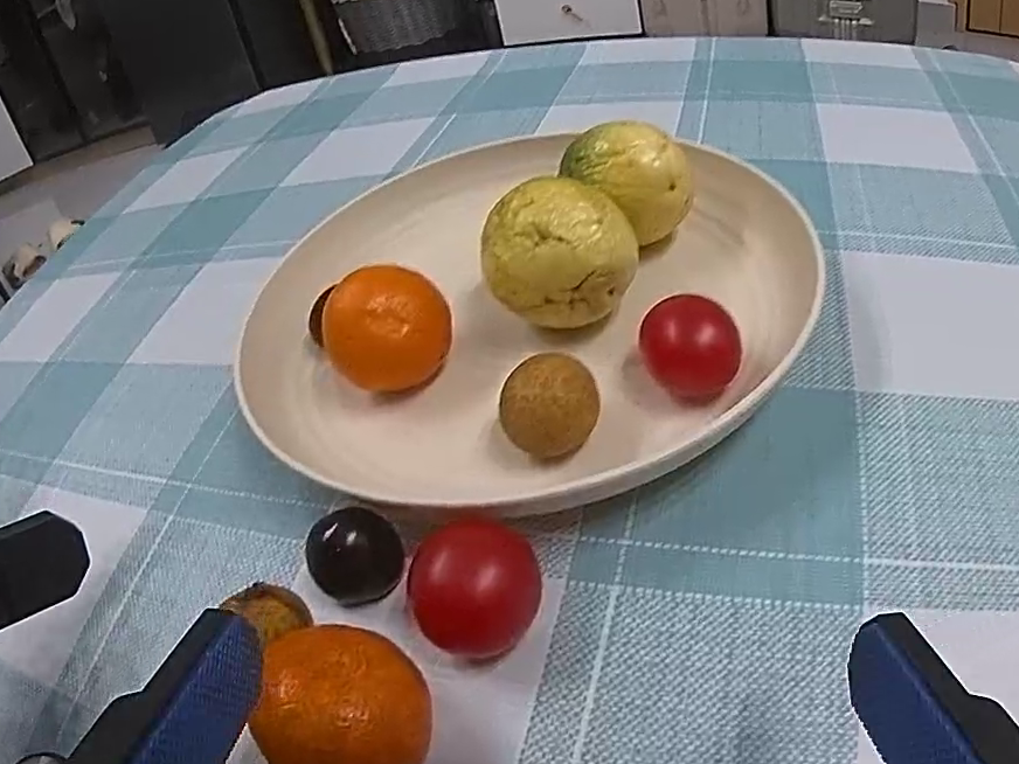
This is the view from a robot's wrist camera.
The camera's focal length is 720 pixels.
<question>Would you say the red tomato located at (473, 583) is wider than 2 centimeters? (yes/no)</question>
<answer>yes</answer>
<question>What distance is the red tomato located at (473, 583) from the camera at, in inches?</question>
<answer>6.0 inches</answer>
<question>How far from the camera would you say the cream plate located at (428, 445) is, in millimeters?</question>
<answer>214 millimeters</answer>
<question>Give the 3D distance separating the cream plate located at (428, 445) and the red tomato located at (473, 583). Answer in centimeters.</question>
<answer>7.1 centimeters</answer>
